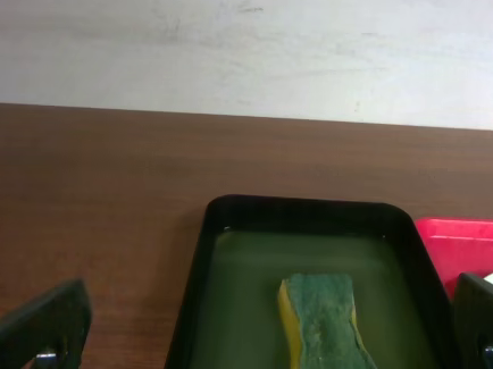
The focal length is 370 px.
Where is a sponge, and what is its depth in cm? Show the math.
Position in the image: (316, 305)
Edge pixels: (286, 331), (355, 317)
Apparent size = sqrt((355 - 286)^2 + (331 - 317)^2) = 70 px
Real size: about 4.9 cm
Distance from the camera = focal length * real size / apparent size = 370 * 4.9 / 70 = 25.9 cm
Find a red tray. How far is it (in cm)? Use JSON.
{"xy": [473, 245], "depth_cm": 36.9}
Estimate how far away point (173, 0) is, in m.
0.527
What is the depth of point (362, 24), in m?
0.545
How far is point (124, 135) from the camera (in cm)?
53.3
